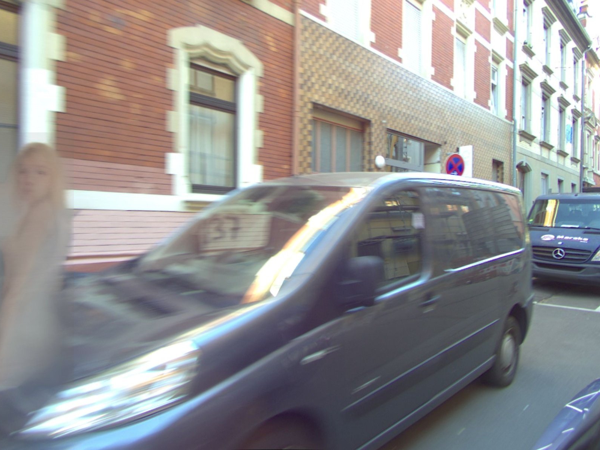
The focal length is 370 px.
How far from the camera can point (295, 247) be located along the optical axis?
366cm

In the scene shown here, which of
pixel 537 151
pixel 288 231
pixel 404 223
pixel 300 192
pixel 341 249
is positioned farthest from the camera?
pixel 537 151

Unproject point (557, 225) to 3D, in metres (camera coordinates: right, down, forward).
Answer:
(6.00, 0.00, 9.07)

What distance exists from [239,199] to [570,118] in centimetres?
2467

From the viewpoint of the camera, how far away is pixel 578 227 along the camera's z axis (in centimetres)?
881

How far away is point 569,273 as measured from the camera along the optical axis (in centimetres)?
835

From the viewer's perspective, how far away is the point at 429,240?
2.57m

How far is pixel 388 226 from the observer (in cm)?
284

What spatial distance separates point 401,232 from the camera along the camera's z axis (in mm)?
2891

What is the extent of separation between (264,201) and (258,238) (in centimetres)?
38

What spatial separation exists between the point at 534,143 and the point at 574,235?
33.8 feet

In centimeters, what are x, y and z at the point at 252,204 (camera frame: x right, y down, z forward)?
(-32, -13, 248)

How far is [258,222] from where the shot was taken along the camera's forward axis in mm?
2218

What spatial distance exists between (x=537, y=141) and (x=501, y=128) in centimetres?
448

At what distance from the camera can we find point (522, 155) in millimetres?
16024

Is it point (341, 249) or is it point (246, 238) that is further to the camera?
point (341, 249)

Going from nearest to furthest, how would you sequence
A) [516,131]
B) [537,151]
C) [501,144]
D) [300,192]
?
[300,192] → [501,144] → [516,131] → [537,151]

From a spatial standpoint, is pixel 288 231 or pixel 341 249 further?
pixel 341 249

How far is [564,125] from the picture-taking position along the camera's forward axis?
21000 mm

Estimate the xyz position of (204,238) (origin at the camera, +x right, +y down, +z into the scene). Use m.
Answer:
(-0.75, 0.10, 2.89)

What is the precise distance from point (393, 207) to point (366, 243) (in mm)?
356

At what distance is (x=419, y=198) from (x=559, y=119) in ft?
71.2
